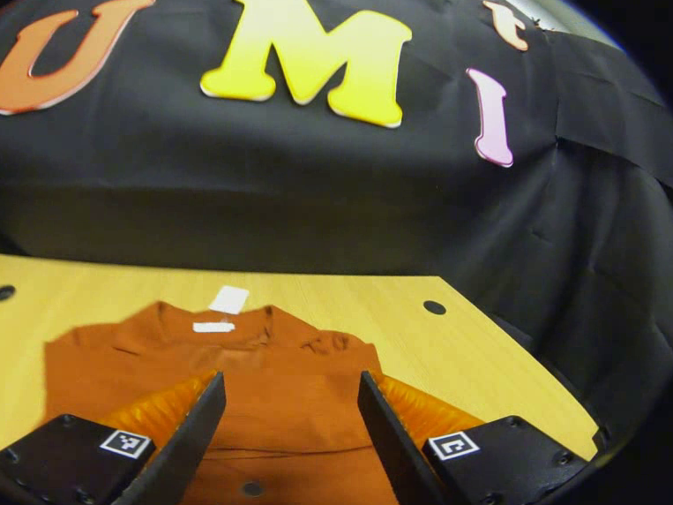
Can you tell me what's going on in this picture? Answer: A two-fingered gripper is held over a rust-orange garment laid out on a light wooden table, with a black backdrop decorated with colourful letters behind it.
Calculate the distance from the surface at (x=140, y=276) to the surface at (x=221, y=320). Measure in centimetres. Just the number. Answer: 18.7
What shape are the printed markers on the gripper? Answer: Square
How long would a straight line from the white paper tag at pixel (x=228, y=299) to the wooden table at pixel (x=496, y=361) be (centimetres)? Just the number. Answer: 47.1
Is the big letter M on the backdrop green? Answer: No, the letter M is yellow.
